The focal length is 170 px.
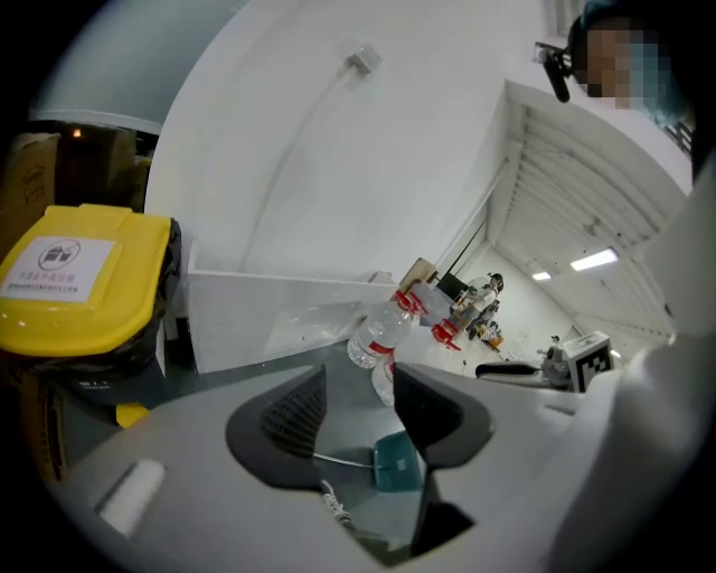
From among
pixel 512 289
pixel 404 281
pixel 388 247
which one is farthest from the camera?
pixel 512 289

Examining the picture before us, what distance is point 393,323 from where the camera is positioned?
0.890 meters

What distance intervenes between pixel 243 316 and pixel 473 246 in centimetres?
505.7

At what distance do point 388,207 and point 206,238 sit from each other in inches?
31.61

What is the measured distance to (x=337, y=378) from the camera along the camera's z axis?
844 millimetres

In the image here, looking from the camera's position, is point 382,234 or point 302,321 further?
point 382,234

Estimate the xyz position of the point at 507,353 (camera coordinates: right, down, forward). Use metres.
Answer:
(5.014, 2.363, 4.490)

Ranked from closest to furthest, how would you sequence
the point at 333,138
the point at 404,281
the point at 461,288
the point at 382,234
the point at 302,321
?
1. the point at 333,138
2. the point at 302,321
3. the point at 382,234
4. the point at 404,281
5. the point at 461,288

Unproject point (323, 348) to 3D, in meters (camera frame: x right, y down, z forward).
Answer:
(-0.223, 0.386, 0.965)

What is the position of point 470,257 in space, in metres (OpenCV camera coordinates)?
(3.453, -0.836, 4.773)

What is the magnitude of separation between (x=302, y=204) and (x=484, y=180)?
1965 mm

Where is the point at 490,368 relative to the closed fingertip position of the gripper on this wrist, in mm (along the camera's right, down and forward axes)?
(197, 81, 103)

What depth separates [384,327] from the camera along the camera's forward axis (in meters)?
0.898

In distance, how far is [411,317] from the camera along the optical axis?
3.045 feet

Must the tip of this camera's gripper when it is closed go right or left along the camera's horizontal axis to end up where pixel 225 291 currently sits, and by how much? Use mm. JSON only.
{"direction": "left", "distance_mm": 348}

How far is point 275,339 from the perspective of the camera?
0.662 metres

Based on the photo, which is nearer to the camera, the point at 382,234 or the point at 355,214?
the point at 355,214

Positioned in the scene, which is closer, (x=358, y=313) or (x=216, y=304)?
(x=216, y=304)

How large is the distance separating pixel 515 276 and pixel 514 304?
96.4 centimetres

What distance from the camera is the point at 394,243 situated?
3.638ft

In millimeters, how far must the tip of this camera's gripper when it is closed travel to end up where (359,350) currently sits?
929

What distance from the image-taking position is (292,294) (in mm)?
522

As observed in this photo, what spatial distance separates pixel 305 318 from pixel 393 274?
916mm

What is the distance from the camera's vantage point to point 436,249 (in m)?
1.712

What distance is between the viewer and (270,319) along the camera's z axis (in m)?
0.534

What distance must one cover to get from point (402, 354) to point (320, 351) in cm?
46.4

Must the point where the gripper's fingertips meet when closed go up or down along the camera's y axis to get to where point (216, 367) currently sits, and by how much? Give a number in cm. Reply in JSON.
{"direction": "down", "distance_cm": 27.9}
